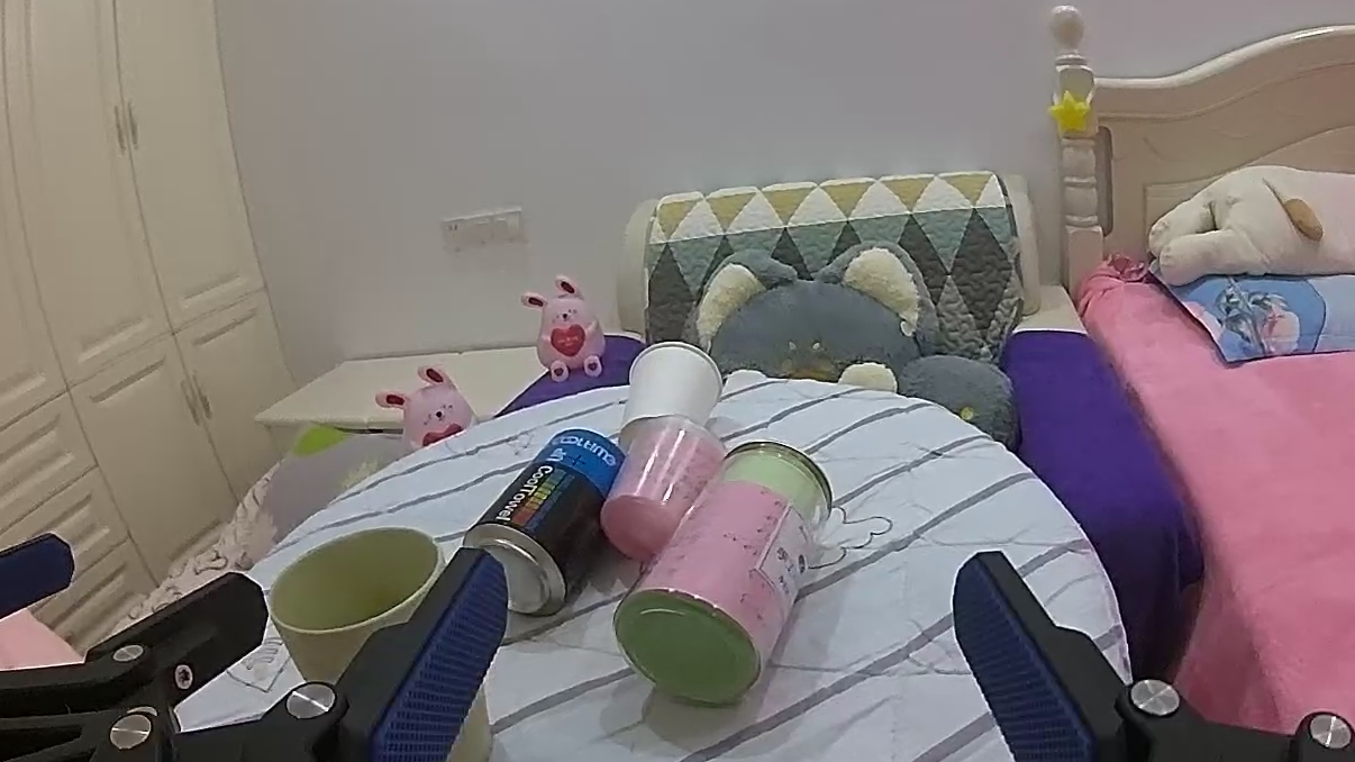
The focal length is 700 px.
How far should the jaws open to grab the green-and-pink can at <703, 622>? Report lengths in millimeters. ~59 mm.
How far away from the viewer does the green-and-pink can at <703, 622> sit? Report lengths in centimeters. ~25.4 cm.
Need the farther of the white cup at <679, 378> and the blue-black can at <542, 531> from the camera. The white cup.
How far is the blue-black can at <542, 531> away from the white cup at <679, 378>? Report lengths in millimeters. ~182 mm.
